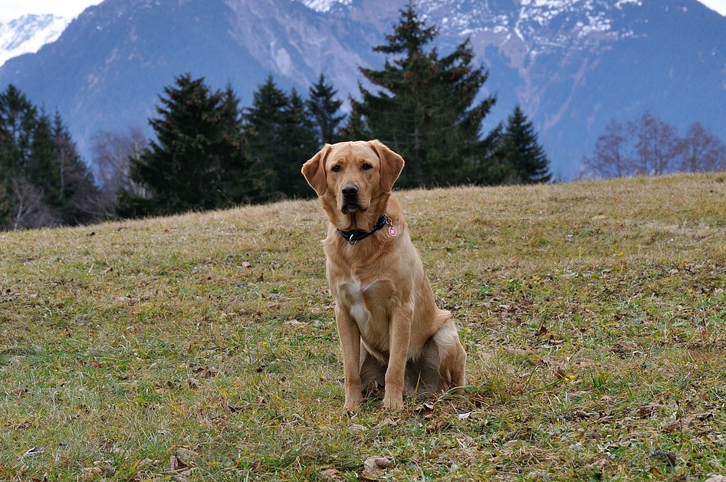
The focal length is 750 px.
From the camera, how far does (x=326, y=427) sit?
16.4 feet

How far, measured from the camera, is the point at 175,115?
38.0 meters

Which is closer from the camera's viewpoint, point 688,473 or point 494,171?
point 688,473

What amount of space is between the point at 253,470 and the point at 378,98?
116 ft

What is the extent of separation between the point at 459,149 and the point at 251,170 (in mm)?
12583

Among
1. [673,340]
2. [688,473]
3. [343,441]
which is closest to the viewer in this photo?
[688,473]

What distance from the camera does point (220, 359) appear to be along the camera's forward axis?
318 inches

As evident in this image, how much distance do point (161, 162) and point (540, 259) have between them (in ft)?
97.0

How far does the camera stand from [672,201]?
614 inches

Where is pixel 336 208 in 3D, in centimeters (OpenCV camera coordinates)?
(-19, -24, 563)

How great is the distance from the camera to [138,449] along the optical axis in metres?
4.92

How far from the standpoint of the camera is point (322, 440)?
4.66 metres

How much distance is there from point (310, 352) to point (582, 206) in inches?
377

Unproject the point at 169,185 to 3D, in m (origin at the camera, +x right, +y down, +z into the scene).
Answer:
(-9.89, -2.86, 38.45)

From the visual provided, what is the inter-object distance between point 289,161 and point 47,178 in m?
18.6

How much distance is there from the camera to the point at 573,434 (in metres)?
4.57

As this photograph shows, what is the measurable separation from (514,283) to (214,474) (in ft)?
22.5

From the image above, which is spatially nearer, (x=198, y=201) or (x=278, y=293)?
(x=278, y=293)

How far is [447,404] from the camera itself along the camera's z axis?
5551mm

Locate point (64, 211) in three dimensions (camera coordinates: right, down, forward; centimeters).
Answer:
(-2187, -215, 5540)

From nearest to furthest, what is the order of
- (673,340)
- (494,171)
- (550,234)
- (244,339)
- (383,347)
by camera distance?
(383,347)
(673,340)
(244,339)
(550,234)
(494,171)

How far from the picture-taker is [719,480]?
357 cm
